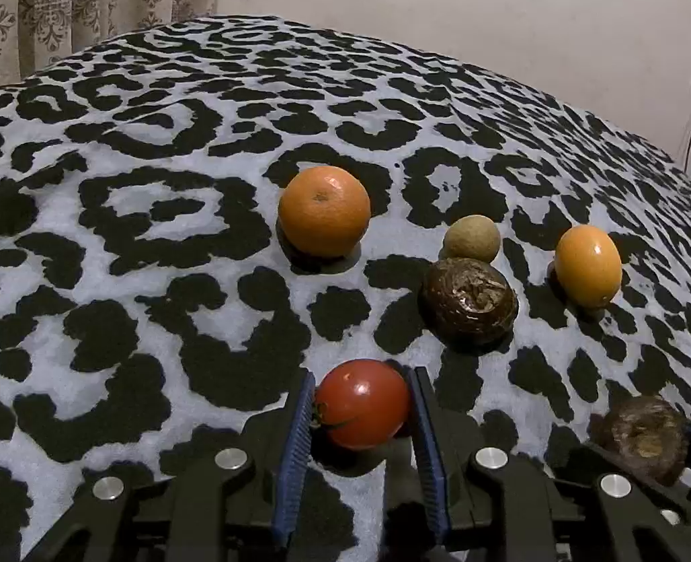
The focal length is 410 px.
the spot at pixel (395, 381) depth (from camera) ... 11.5 centimeters.
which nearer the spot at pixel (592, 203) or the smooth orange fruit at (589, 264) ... The smooth orange fruit at (589, 264).
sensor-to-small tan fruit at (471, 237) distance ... 18.4 centimeters.
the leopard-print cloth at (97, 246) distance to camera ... 15.7 centimeters.
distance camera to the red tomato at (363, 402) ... 10.9 centimeters.
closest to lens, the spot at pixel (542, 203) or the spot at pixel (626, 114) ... The spot at pixel (542, 203).
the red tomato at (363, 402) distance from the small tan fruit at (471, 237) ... 10.7 centimeters.
